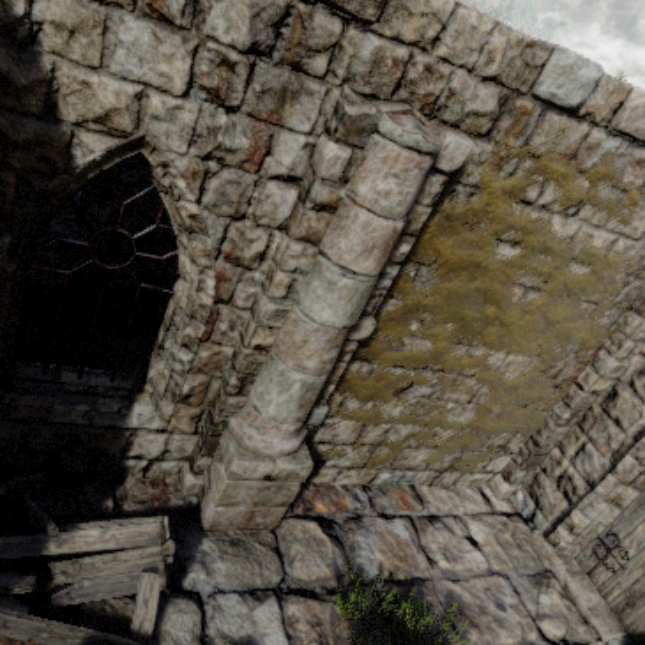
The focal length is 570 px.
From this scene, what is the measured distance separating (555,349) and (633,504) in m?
2.48

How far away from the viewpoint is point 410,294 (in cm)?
648

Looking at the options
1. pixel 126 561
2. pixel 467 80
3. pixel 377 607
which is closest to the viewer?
pixel 467 80

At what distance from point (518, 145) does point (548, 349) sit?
3239 millimetres

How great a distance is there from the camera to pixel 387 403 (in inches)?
299

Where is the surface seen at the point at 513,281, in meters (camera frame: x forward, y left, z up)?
(6.90, -2.22, 0.49)

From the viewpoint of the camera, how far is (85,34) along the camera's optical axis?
386cm

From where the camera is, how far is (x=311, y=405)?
6.32 metres

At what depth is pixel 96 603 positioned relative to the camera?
218 inches

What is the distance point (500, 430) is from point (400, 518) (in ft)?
6.63

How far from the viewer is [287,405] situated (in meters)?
6.12

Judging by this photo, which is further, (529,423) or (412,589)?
(529,423)

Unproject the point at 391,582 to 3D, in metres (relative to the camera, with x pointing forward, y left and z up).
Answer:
(7.37, -0.83, -3.25)

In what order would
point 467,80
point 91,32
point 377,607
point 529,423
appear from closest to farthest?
point 91,32 < point 467,80 < point 377,607 < point 529,423

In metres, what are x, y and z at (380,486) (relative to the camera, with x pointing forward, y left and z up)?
(8.71, -0.84, -2.44)

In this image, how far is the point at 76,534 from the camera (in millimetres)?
5599

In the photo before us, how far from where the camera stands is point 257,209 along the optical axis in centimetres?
520

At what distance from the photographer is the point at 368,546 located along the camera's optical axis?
766cm

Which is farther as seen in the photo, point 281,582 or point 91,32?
point 281,582

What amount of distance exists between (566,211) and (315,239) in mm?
3020

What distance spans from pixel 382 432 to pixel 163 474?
2.98 meters

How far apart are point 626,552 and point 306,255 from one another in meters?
6.46

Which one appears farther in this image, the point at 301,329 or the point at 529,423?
the point at 529,423
